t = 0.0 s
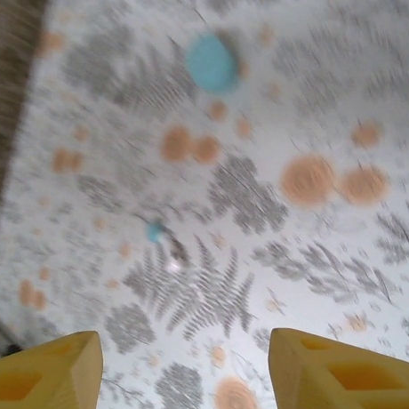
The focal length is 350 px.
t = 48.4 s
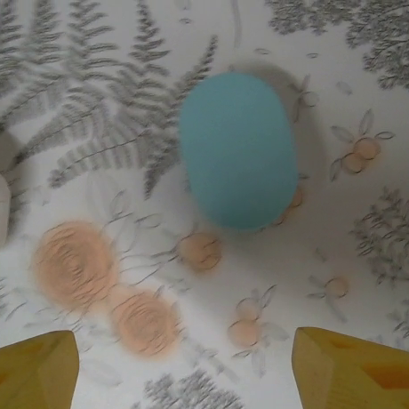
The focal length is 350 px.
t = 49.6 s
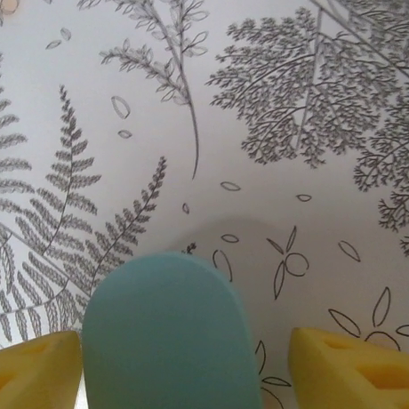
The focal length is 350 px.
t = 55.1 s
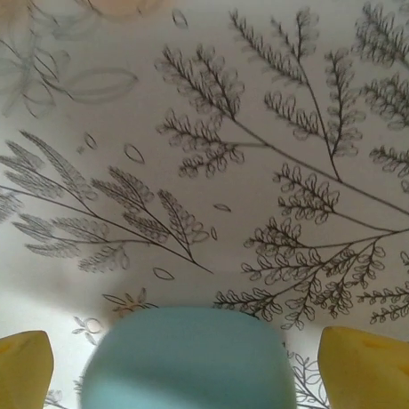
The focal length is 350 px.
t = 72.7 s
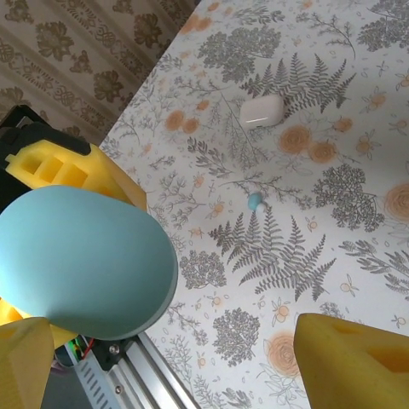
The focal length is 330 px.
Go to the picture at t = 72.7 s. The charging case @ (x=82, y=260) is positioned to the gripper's left.
